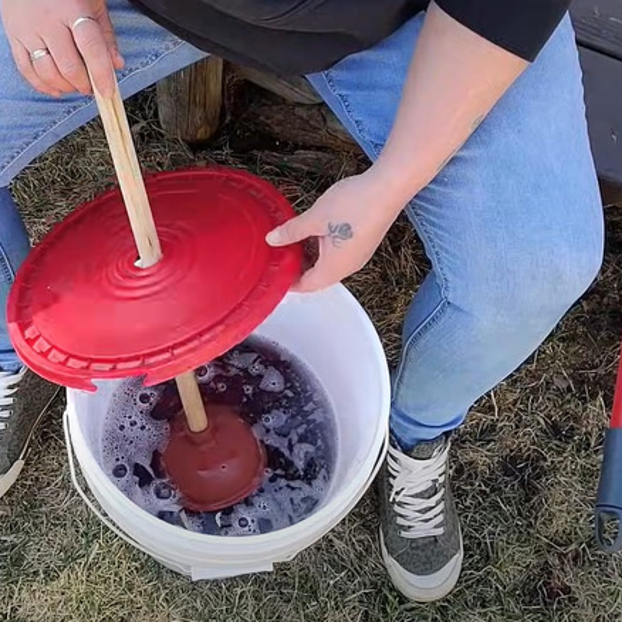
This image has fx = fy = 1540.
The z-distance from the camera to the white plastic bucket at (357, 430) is 1581 millimetres.
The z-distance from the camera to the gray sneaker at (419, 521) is 1666 millimetres.
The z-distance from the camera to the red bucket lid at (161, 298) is 1328 millimetres.
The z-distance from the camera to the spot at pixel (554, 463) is 1765 millimetres.
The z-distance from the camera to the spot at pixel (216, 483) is 1645 millimetres.
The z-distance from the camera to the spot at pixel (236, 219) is 1375 millimetres.
